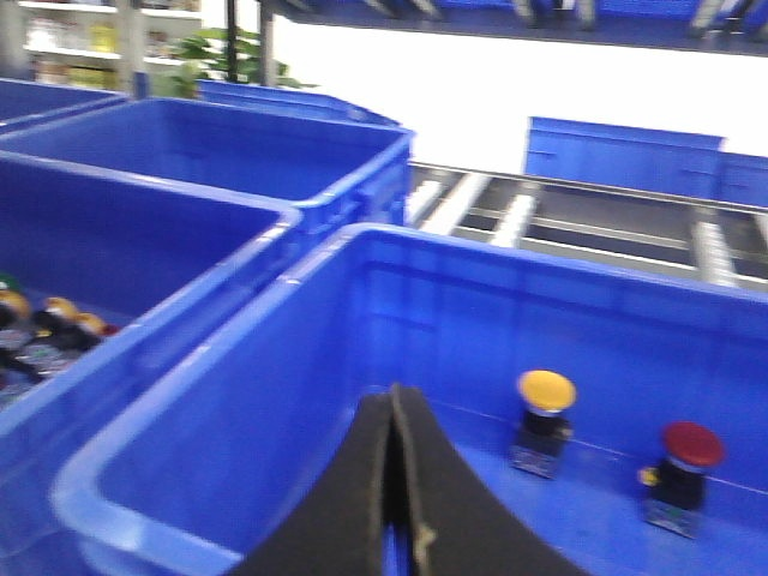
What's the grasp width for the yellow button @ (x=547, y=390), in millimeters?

38

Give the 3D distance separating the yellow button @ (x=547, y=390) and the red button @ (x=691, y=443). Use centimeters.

9.2

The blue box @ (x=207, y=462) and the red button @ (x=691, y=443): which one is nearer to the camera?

blue box

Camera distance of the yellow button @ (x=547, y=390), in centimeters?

41.2

